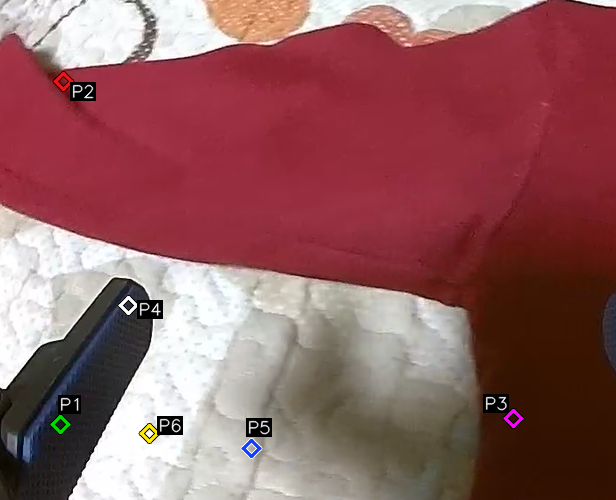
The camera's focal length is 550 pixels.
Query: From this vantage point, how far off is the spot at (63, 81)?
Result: Close to 275 mm.
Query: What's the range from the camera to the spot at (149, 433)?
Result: That's 198 mm.
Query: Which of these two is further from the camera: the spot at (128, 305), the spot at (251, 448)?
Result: My answer is the spot at (251, 448).
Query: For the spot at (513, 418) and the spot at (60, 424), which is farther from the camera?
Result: the spot at (513, 418)
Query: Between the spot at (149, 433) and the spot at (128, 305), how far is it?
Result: Close to 112 mm.
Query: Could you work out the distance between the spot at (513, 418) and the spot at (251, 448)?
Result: It comes to 93 mm.
